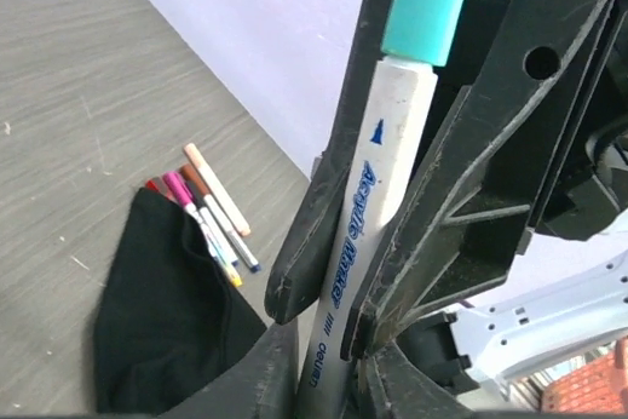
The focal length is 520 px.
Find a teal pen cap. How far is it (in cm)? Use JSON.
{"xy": [415, 10], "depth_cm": 9.5}
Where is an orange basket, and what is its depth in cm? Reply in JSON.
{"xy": [597, 391], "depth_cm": 82.9}
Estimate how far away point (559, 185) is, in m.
0.242
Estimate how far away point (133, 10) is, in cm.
65.9
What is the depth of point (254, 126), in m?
0.725
